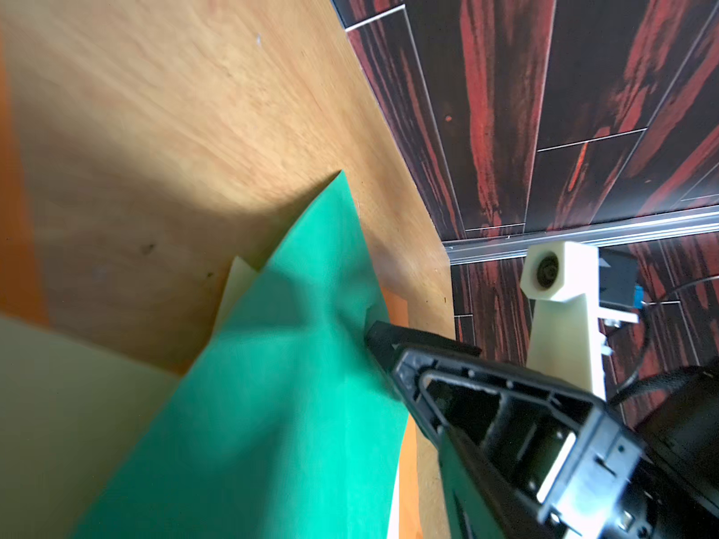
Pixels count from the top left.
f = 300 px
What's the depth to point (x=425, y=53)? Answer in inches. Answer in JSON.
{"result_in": 11.3}
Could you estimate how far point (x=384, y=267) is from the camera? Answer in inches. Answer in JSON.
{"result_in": 9.7}
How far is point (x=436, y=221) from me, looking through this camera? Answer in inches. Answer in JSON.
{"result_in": 24.1}
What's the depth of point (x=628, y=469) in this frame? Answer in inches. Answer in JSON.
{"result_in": 4.6}
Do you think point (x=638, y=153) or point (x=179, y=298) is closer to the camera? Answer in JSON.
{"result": "point (x=179, y=298)"}
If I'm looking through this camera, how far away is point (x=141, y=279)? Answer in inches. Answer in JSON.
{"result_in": 2.8}
